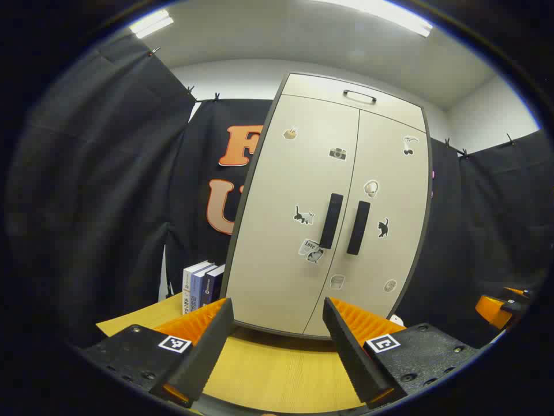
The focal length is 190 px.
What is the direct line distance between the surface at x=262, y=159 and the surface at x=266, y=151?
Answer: Looks like 2.9cm.
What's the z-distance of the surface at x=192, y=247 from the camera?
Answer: Depth: 106.4cm.
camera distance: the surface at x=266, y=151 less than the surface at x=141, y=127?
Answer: yes
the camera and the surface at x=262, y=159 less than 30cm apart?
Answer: no
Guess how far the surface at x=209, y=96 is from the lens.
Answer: Depth: 106.2cm.
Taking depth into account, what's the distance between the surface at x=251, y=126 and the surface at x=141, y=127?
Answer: Somewhere around 64.6cm.
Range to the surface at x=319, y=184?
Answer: It's about 46.7cm away.
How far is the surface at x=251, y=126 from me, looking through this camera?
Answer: Close to 101.6cm.
